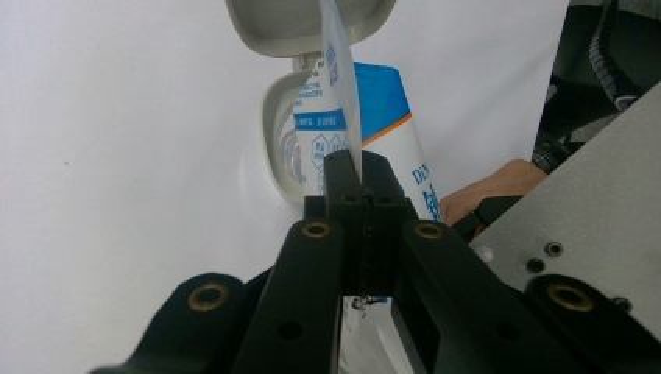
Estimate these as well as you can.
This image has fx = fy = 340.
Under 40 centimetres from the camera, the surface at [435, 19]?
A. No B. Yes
B
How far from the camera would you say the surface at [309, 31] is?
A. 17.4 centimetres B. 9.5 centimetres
A
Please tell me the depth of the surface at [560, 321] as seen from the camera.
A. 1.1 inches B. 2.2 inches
B
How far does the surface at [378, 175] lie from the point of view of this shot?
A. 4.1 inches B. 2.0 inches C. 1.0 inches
A
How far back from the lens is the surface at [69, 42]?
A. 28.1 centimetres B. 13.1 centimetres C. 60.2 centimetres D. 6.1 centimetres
A
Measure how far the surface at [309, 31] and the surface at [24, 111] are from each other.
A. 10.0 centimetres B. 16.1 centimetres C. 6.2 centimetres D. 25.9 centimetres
D
